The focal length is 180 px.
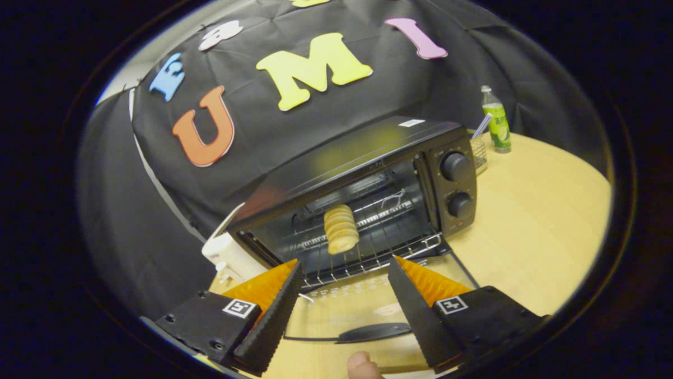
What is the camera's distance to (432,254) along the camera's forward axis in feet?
0.696

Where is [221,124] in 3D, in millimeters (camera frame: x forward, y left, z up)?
(515, 424, 271)

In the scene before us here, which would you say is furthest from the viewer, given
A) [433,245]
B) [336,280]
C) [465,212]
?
[336,280]

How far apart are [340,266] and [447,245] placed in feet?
0.541

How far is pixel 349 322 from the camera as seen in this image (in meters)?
0.178

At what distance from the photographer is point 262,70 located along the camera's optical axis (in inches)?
18.32

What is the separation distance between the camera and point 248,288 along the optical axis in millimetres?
88

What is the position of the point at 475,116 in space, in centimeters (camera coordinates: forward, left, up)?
(52.6, -58.4, 36.1)

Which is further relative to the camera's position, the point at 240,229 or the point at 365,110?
the point at 365,110

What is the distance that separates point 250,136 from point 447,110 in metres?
0.728

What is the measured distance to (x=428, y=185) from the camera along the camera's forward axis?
0.615 ft

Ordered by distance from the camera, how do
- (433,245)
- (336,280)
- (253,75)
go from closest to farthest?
(433,245), (336,280), (253,75)

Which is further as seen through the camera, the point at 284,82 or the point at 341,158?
the point at 284,82

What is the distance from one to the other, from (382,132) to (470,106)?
0.615 metres

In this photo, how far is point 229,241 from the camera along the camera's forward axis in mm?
245

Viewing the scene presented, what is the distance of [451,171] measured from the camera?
0.531 feet

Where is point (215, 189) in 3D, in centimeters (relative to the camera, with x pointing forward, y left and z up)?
(58.9, 47.6, 0.2)

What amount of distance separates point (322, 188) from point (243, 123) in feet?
1.756

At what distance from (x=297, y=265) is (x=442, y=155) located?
0.610ft

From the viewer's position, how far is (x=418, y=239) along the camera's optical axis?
0.235m

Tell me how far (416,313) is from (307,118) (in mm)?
595

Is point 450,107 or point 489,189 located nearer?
point 489,189

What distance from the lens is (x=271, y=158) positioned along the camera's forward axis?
570 millimetres
